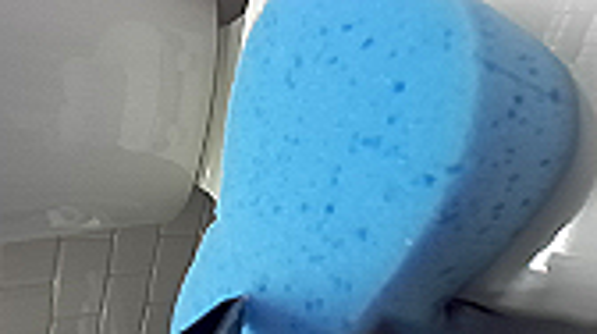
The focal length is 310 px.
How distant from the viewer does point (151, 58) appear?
0.27 m

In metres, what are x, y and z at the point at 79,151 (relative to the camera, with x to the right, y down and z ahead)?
(-0.176, -0.016, 0.258)

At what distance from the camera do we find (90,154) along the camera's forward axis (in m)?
0.26

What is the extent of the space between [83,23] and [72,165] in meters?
0.12

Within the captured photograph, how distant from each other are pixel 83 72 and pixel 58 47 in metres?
0.02

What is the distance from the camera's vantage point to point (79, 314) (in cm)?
56.6

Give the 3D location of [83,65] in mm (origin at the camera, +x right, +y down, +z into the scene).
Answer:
(-168, -85, 251)

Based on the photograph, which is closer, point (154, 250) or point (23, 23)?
point (23, 23)

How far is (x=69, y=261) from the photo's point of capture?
529 mm

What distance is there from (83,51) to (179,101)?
81 millimetres

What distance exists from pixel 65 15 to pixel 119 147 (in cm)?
10.8

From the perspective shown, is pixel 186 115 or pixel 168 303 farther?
pixel 168 303

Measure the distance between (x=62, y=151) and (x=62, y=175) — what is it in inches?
0.81

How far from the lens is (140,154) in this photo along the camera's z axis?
0.28 m

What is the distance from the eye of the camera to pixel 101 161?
0.873ft

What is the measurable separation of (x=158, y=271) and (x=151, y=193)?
419 millimetres

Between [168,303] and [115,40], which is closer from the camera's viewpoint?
[115,40]

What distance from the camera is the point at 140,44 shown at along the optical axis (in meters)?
0.27

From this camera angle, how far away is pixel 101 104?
0.855ft

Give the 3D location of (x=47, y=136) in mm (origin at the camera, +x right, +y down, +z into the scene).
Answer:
(-195, -26, 248)

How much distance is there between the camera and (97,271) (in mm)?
564
